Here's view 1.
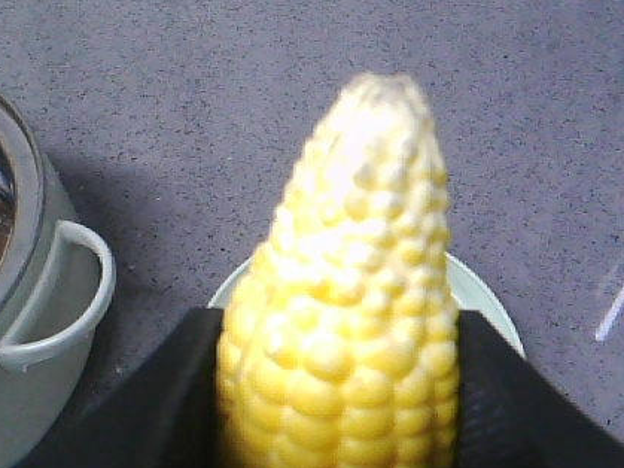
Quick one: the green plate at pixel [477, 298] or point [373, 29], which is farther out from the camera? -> Ranking point [373, 29] and the green plate at pixel [477, 298] by depth, the farther comes out as point [373, 29].
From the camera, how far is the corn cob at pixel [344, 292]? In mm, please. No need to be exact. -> In camera coordinates, the corn cob at pixel [344, 292] has a depth of 100 mm.
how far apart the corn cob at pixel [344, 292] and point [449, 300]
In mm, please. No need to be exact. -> Straight-line distance, the corn cob at pixel [344, 292] to point [449, 300]: 17 mm.
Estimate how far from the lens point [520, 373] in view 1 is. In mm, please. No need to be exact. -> Looking through the camera, point [520, 373] in view 1 is about 96 mm away.
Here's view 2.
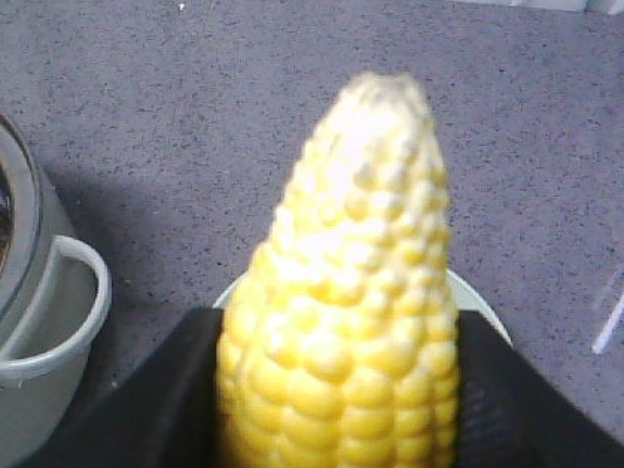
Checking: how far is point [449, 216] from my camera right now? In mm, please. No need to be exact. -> Relative to the camera, point [449, 216] sits at a depth of 537 mm.
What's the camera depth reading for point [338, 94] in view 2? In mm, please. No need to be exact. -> The depth of point [338, 94] in view 2 is 606 mm.
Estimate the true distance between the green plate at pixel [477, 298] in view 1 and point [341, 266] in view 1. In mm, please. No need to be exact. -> The 3D distance between the green plate at pixel [477, 298] in view 1 and point [341, 266] in view 1 comes to 378 mm.
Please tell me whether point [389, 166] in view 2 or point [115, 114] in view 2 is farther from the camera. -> When point [389, 166] in view 2 and point [115, 114] in view 2 are compared by camera distance, the farther is point [115, 114] in view 2.
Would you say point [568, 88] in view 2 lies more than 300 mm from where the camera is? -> Yes.
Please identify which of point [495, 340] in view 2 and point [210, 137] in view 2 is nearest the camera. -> Between point [210, 137] in view 2 and point [495, 340] in view 2, the nearer to the camera turns out to be point [495, 340] in view 2.
